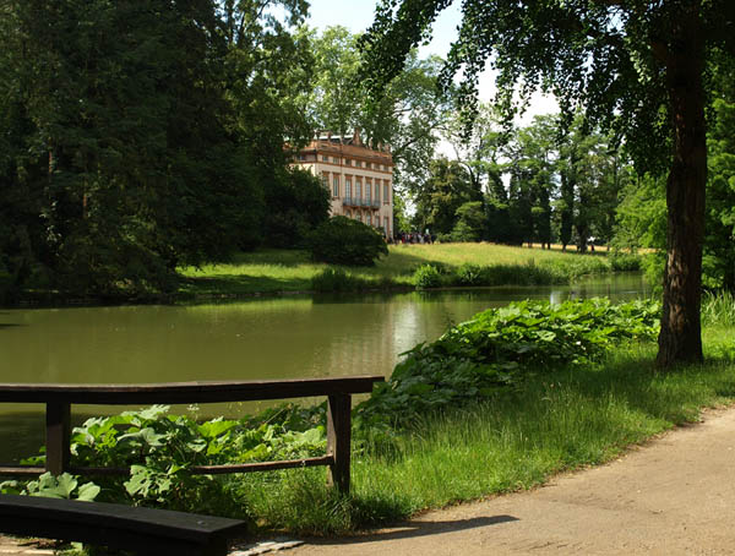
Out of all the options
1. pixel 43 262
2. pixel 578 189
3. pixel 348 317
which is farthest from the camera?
pixel 578 189

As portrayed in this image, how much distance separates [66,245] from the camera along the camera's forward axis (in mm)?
30547

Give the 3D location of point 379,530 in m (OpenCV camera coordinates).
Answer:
(0.07, 1.43, 4.77)

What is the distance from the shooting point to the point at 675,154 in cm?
985

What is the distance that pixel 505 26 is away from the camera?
1079cm

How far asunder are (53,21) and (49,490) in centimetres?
2969

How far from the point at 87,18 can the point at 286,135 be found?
1777 cm

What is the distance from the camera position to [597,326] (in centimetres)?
1385

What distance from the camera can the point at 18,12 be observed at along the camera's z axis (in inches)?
1168

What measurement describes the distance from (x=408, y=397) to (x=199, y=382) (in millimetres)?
4737

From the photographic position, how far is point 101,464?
5.26 metres

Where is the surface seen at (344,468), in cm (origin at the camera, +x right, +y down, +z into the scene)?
(-13, 113, 502)

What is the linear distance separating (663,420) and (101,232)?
2683 centimetres

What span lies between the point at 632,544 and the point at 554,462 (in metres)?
1.76

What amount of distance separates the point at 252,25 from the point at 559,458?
43.8 m

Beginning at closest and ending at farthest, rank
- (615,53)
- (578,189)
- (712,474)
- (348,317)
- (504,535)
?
(504,535)
(712,474)
(615,53)
(348,317)
(578,189)

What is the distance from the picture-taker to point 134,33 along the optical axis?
3338 centimetres

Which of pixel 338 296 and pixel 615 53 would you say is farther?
pixel 338 296

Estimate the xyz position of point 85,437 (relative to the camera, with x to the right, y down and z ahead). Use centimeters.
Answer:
(-185, 105, 553)

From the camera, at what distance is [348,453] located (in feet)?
16.5

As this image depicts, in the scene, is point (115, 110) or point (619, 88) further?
point (115, 110)

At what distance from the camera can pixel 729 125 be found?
1762 centimetres
